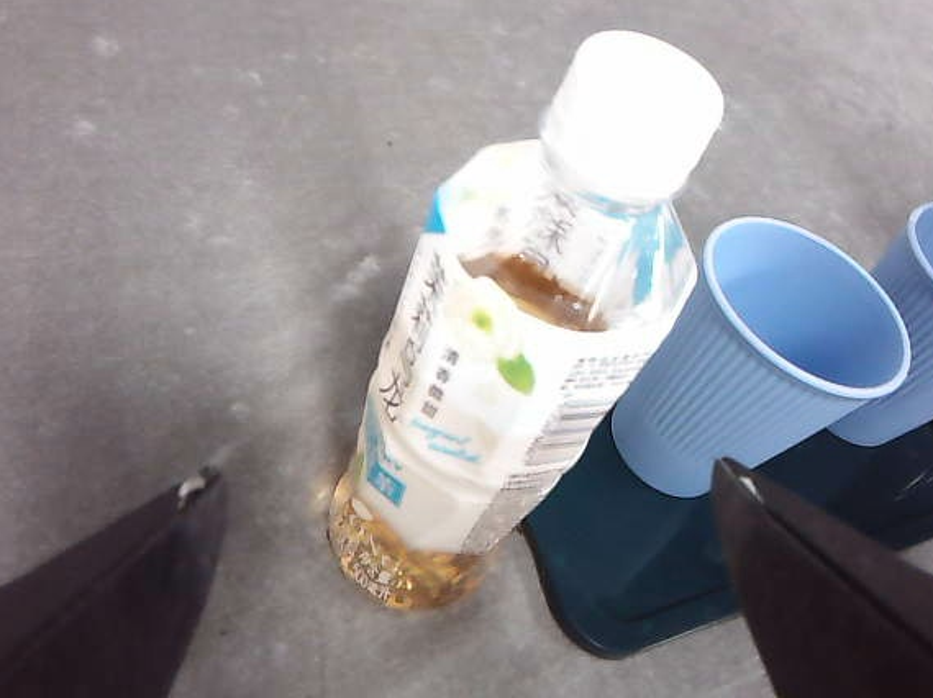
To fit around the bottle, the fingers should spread 6 centimeters.
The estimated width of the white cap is 3 centimeters.
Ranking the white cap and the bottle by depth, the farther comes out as the bottle.
